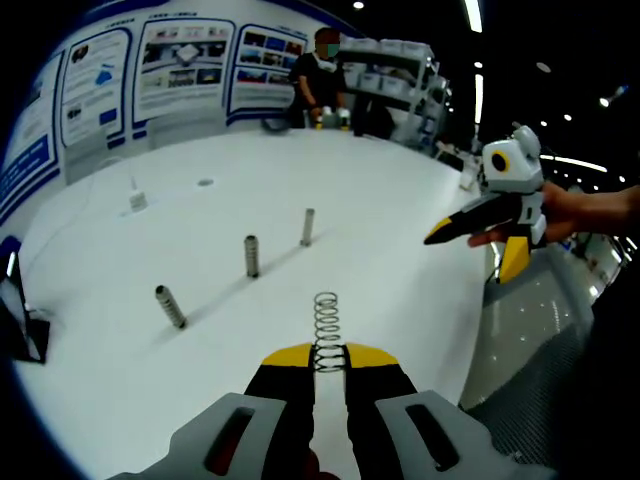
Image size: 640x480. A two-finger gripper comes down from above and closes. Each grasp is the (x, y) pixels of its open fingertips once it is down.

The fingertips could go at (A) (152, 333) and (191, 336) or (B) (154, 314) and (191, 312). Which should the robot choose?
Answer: B

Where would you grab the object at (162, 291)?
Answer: [[158, 320], [186, 301]]

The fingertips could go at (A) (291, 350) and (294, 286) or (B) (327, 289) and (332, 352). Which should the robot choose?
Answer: B

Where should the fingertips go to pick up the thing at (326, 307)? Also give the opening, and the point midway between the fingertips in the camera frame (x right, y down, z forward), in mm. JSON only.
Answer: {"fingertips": [[303, 315], [348, 320]], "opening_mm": 48, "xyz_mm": [3, 78, 218]}

